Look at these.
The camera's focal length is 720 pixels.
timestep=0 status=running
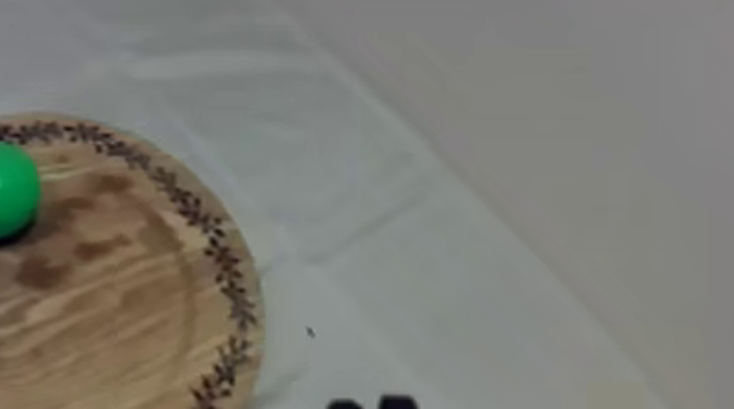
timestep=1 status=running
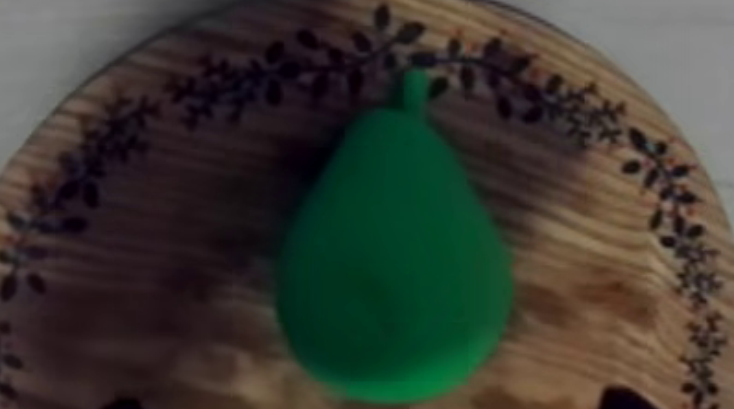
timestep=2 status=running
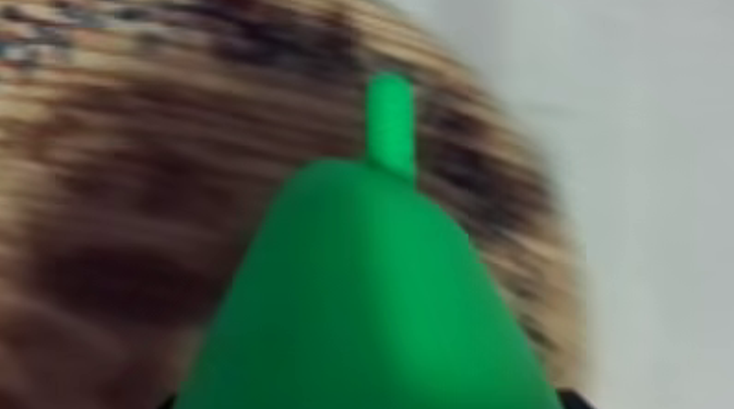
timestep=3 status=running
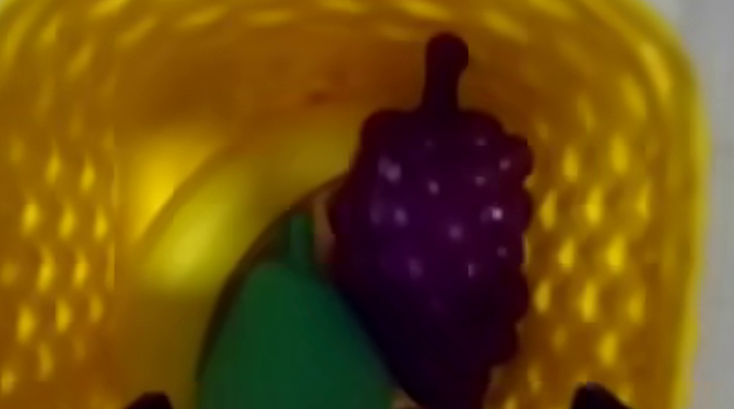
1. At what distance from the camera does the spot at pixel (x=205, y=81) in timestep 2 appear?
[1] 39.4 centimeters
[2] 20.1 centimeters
[2]
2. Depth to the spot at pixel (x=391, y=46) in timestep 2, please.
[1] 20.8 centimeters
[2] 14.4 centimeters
[1]
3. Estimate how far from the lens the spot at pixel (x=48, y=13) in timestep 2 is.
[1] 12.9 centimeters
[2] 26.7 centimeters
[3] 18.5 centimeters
[3]
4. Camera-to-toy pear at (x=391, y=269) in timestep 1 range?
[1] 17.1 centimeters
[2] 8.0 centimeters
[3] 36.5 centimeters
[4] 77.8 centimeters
[1]
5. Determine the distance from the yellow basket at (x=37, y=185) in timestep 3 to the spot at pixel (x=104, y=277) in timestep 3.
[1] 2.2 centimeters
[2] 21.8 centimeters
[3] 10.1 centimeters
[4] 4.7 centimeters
[4]
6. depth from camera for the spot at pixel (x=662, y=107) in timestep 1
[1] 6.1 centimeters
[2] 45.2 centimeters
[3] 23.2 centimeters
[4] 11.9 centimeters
[3]
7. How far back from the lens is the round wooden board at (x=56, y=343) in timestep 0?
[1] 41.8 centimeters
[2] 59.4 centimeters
[1]
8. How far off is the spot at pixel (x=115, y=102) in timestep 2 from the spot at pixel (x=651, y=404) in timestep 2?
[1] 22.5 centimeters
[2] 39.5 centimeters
[1]
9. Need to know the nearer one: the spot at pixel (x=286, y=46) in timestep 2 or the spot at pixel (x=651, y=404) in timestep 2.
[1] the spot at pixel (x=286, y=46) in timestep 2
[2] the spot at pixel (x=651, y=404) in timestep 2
[1]
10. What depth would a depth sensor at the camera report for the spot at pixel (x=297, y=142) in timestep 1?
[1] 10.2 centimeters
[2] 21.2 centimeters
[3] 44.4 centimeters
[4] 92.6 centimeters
[2]
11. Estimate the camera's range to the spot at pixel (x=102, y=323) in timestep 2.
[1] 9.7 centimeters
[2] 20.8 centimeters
[2]
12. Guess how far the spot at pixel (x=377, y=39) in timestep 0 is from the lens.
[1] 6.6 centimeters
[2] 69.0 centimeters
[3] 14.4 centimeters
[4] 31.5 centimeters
[2]
